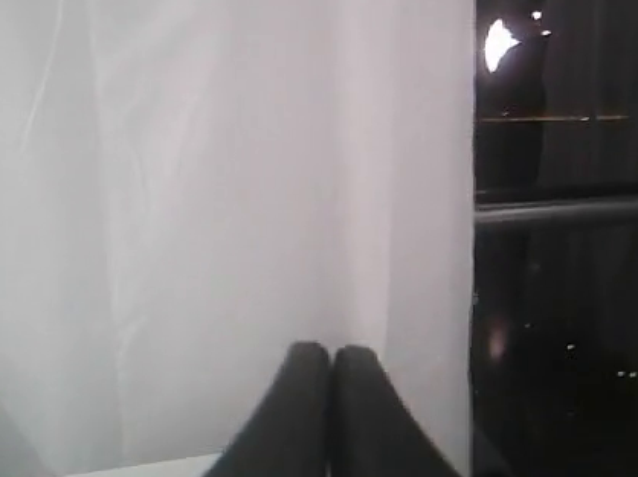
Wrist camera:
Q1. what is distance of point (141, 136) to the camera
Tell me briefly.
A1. Point (141, 136) is at a depth of 0.716 m.

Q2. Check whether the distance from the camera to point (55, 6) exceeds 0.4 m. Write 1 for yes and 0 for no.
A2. 1

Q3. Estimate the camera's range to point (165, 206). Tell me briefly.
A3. From where the picture was taken, point (165, 206) is about 0.736 m away.

